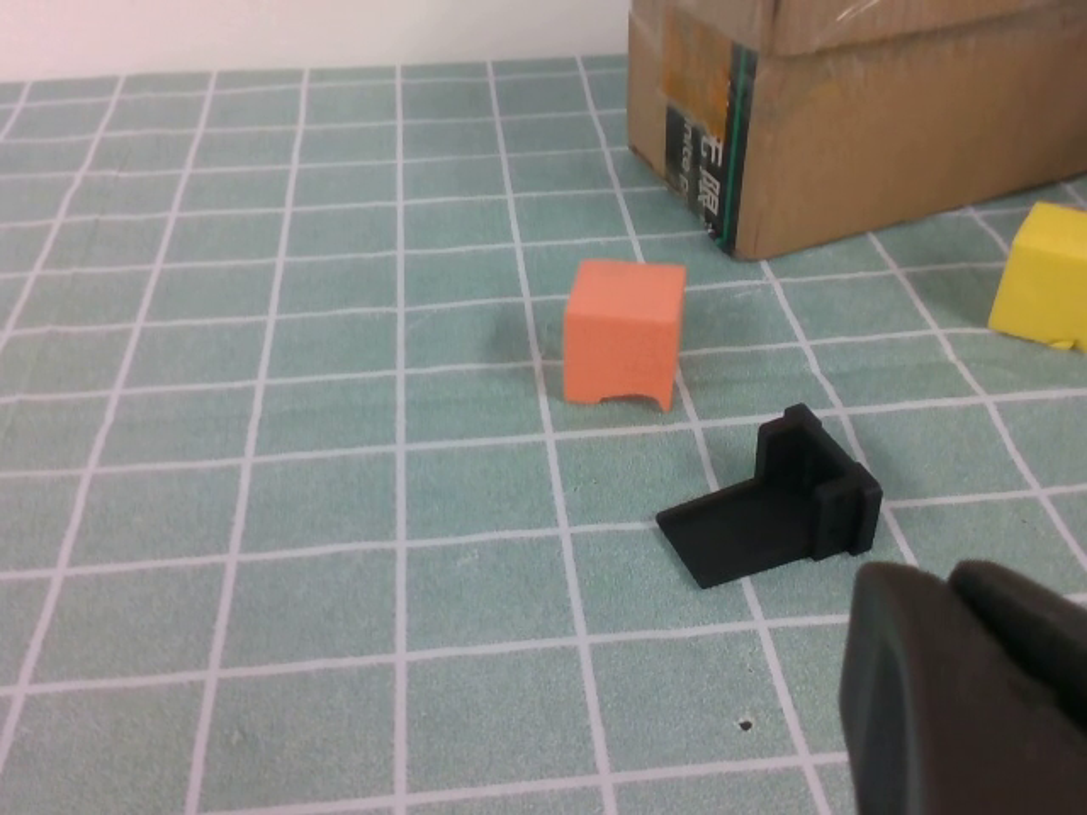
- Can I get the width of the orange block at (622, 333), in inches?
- 1.4 in
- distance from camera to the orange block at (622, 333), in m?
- 0.327 m
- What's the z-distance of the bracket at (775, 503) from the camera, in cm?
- 30.5 cm
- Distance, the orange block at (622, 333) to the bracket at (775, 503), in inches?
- 2.8 in
